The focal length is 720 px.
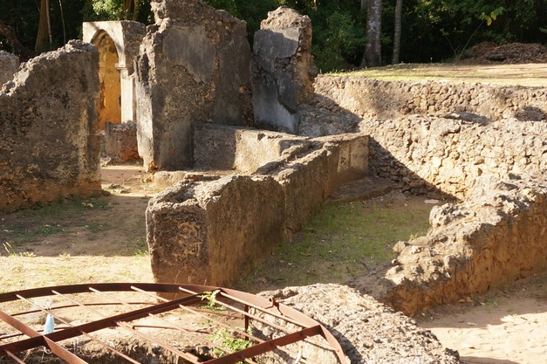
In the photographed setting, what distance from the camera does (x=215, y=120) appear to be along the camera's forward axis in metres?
12.5

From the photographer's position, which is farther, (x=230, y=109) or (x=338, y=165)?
(x=230, y=109)

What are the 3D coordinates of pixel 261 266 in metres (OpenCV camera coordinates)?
(-0.12, 0.82, 7.03)

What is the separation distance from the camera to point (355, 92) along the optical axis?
52.0 feet

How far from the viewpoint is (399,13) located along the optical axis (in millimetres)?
23145

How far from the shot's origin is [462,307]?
572 centimetres

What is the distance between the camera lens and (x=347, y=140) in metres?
10.1

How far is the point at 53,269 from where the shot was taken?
6764 mm

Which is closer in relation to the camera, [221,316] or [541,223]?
[221,316]

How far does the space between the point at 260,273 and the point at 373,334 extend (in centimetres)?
322

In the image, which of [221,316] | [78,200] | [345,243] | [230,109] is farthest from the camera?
[230,109]

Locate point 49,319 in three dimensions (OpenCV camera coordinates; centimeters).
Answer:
(-131, 80, 419)

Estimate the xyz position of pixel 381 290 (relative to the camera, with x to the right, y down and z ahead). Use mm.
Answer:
(806, 807, 5450)

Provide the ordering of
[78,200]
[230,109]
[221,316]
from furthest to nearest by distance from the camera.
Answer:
[230,109] → [78,200] → [221,316]

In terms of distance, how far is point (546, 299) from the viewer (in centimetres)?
581

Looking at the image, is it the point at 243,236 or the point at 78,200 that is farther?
the point at 78,200

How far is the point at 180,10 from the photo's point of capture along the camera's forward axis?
38.6 ft

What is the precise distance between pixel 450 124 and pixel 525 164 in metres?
1.39

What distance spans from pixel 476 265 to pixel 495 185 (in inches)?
50.6

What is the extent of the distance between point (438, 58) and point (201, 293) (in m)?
21.6

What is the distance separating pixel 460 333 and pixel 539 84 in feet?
32.8

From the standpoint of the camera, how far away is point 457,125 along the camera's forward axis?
32.0 ft

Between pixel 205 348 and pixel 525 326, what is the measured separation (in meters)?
2.39
